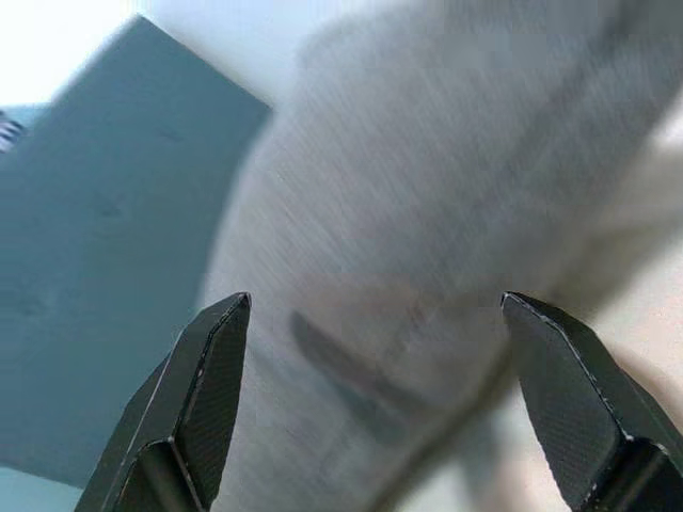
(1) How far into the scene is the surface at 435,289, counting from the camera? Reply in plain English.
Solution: The surface at 435,289 appears at a camera distance of 0.111 metres.
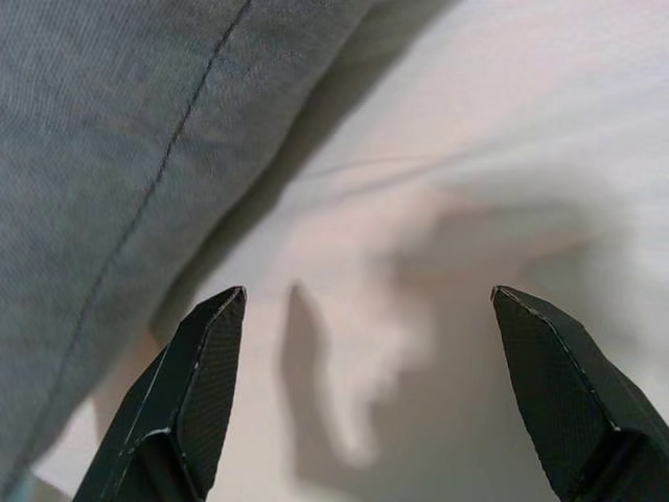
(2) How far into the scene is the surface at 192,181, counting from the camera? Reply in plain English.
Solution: The surface at 192,181 appears at a camera distance of 0.126 metres.
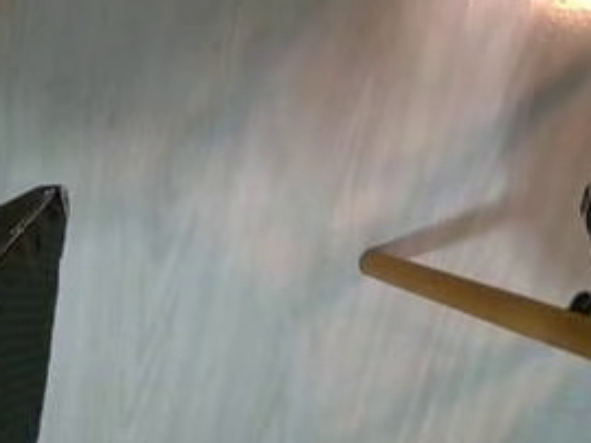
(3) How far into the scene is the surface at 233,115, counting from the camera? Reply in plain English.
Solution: The surface at 233,115 appears at a camera distance of 0.674 metres.
